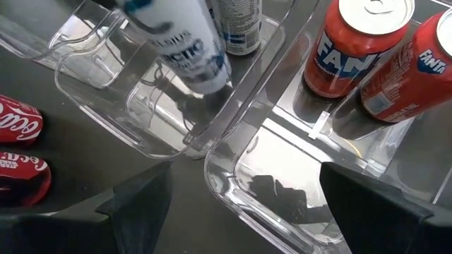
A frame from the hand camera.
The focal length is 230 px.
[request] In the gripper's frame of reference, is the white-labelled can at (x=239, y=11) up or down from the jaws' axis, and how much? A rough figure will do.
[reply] Up 9 cm.
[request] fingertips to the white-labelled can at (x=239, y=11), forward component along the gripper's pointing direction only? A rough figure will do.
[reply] Around 17 cm.
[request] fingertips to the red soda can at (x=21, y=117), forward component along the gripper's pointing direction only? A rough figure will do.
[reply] Around 19 cm.
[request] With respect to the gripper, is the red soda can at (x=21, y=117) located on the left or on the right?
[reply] Left.
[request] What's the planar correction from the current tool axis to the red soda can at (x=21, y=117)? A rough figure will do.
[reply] Left 29 cm, then down 4 cm.
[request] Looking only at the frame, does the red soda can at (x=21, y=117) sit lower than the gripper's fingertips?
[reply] No.
